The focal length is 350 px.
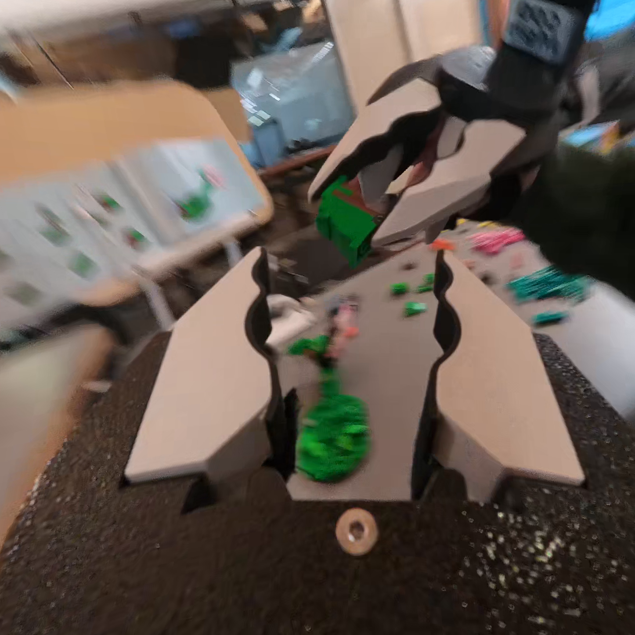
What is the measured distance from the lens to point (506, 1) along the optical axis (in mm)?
2809

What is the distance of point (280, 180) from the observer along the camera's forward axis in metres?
1.825

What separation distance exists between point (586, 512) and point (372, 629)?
0.038 metres

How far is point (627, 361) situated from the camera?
27.3cm

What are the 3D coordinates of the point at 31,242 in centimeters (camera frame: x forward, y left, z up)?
(39.2, 28.9, 8.2)

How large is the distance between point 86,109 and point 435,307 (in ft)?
1.655

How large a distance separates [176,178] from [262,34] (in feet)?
13.310

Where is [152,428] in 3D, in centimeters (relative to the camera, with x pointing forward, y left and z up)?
(7.3, 3.0, -2.0)

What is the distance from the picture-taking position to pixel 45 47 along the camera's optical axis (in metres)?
3.092

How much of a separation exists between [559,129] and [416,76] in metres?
0.083

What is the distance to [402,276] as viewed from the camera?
22.63 inches

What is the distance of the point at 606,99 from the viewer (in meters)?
2.541

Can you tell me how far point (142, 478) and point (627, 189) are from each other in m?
0.283

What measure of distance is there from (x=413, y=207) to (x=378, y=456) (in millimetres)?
217

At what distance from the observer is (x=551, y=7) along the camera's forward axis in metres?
0.153

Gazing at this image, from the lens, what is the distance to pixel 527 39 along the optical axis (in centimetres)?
17.5

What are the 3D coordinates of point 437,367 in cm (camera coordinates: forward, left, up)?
(8.0, -2.8, -1.1)

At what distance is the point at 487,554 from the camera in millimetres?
49
